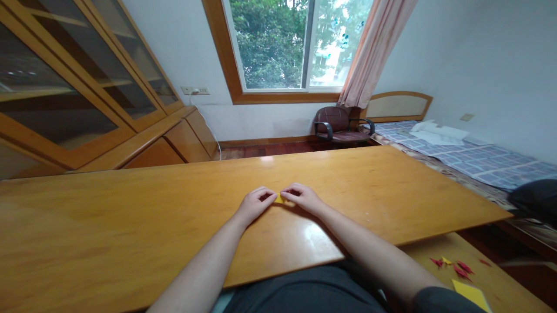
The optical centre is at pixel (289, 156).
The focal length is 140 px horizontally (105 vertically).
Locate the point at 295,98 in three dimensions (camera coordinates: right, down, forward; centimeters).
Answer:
(7.5, -93.7, 165.1)

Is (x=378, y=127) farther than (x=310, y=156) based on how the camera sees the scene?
Yes

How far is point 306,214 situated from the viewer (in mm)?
405

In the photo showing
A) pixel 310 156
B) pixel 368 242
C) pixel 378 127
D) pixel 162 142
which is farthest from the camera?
pixel 378 127

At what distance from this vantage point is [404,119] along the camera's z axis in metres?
1.983

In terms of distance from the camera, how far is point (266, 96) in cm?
157.9

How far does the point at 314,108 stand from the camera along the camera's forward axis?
1816 mm

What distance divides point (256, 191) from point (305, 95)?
65.86 inches

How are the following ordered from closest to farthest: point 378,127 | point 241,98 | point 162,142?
1. point 162,142
2. point 241,98
3. point 378,127

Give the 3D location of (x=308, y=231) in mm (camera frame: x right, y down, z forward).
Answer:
(49, 264, 360)

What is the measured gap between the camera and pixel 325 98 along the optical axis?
169.1 cm

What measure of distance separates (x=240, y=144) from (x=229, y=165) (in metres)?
1.507

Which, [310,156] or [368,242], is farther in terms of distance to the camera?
[310,156]

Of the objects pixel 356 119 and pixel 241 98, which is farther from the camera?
pixel 356 119

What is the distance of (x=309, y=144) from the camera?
2.008 meters

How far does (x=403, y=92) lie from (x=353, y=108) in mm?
617

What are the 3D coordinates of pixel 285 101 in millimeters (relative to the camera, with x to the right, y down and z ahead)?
(-55, -892, 1667)

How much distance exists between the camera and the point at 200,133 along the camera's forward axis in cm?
142.8

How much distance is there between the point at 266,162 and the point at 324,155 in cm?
29.8

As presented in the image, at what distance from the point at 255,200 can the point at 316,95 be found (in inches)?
68.46

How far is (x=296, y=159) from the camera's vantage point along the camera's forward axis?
2.140 ft

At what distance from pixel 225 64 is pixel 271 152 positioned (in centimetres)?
127.2

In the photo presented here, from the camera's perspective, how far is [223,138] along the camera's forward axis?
191.5 centimetres
